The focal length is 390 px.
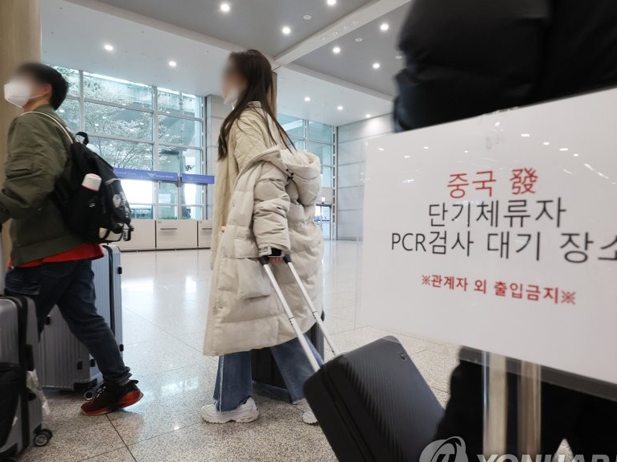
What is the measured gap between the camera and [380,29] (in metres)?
10.2

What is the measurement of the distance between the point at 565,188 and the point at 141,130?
15.4 meters

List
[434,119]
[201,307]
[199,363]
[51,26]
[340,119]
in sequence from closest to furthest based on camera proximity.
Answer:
[434,119]
[199,363]
[201,307]
[51,26]
[340,119]

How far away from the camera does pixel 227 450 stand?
1463 millimetres

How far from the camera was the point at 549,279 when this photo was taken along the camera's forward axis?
50cm

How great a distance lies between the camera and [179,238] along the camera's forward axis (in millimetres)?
12914

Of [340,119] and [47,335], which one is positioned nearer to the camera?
[47,335]

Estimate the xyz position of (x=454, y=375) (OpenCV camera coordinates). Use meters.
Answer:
(0.28, 0.28, 0.74)

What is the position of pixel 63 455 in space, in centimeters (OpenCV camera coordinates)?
(-92, 84, 143)

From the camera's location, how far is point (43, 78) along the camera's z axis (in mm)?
1716

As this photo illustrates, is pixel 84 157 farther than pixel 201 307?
No

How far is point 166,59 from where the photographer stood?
11.6 m

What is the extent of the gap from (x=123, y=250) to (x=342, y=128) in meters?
12.5

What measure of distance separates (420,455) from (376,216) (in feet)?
1.77

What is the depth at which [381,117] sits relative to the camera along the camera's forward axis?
1835cm

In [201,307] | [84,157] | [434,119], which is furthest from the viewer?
[201,307]

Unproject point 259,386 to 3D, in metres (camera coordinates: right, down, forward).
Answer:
(-0.27, 0.85, 2.10)

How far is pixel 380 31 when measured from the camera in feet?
33.9

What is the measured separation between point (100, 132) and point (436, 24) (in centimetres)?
1488

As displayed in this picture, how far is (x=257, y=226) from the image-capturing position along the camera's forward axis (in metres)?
1.58

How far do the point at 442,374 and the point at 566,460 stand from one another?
2.48ft

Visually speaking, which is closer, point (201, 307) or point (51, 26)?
point (201, 307)

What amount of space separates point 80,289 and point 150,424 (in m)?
0.67
